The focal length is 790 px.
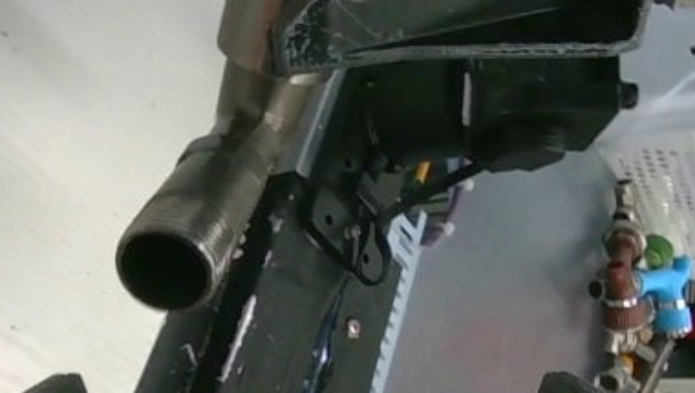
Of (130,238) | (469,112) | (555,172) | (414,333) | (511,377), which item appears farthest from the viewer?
(555,172)

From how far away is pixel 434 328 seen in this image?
532 mm

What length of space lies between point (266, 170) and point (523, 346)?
0.515 metres

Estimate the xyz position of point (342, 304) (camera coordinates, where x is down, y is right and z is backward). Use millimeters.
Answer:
(62, -3, -445)

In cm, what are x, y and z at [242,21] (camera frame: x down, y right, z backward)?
(-3.8, -2.3, -17.6)

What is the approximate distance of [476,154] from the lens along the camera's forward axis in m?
0.428

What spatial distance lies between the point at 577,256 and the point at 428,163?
31.8 centimetres

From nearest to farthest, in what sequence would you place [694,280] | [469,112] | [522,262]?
1. [469,112]
2. [522,262]
3. [694,280]

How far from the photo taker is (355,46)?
0.574 feet

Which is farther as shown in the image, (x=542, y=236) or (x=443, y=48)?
(x=542, y=236)

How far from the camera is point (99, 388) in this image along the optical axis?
1.023 feet

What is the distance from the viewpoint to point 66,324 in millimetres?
303

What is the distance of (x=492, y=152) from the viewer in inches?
16.36

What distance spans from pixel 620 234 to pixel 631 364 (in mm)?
131

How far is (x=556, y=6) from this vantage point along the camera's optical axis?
0.182 m

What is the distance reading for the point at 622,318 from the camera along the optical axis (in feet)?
2.477

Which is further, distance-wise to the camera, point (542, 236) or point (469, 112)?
point (542, 236)

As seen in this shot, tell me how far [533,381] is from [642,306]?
0.185m

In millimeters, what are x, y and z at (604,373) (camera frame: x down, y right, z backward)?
(176, 254, -775)

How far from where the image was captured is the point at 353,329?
44.8cm

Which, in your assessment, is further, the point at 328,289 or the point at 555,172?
the point at 555,172

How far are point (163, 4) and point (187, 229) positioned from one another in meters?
0.254

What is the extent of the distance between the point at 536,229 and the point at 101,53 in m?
0.457
